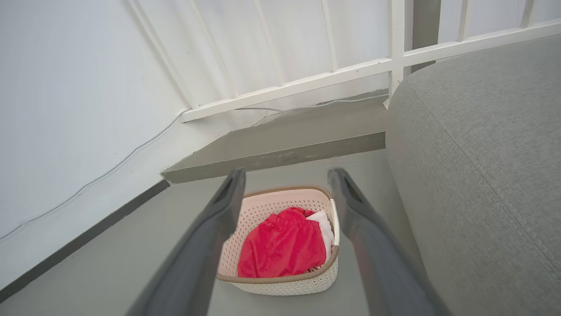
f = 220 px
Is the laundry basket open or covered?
The basket is open at the top, with no lid on it.

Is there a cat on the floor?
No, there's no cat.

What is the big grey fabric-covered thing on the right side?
It looks like a piece of upholstered furniture, probably a sofa.

Quick one: depth of the spot at pixel column 95, row 158, in centimetres? Roughly is fine.
79 centimeters

need distance the spot at pixel column 446, row 69 to the spot at pixel column 153, row 41
In centimetres, please. Roughly is fine.
87 centimeters

